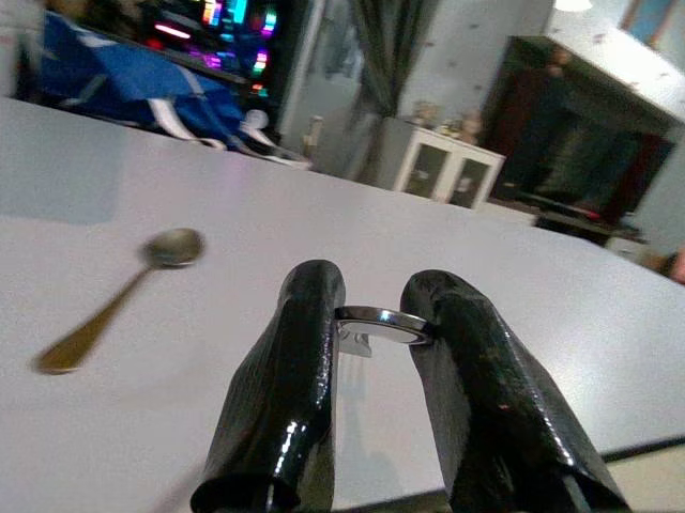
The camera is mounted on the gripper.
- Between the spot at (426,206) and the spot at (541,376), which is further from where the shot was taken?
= spot at (426,206)
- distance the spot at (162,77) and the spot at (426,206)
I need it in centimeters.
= 57.3
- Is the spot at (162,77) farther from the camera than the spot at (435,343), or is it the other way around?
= spot at (162,77)
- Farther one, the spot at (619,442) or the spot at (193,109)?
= spot at (193,109)
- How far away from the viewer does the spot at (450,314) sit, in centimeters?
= 8.2
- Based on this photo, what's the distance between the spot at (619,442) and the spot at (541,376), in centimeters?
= 29.2
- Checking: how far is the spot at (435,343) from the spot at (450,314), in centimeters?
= 0.6
